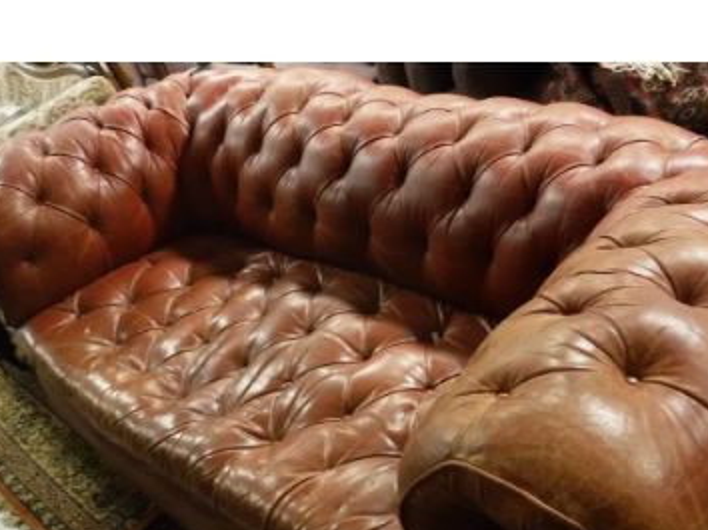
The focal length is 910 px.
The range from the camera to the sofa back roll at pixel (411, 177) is 2.48 m.
